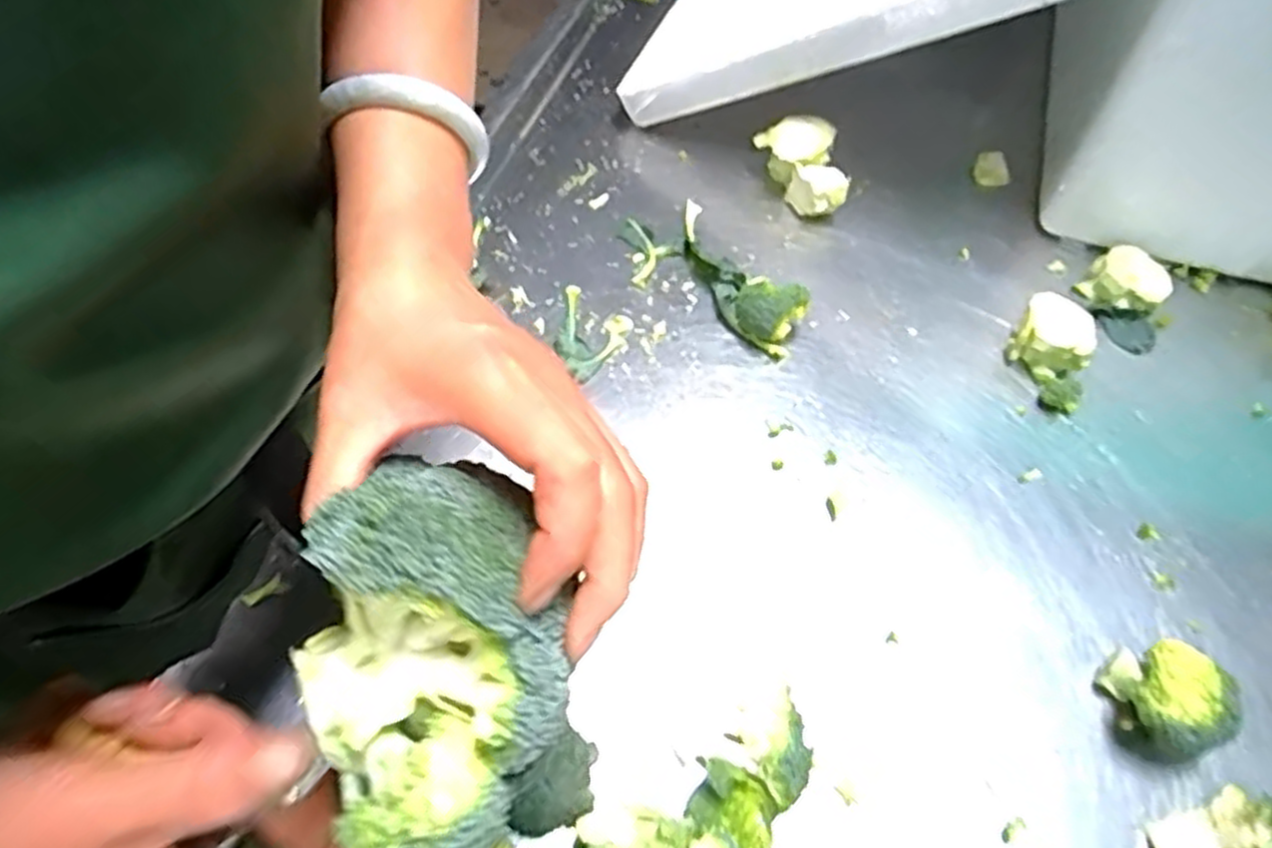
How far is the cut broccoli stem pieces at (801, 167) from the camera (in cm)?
65.7
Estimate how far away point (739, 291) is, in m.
0.580
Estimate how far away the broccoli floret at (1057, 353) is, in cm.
55.7
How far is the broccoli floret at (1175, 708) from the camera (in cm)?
41.1
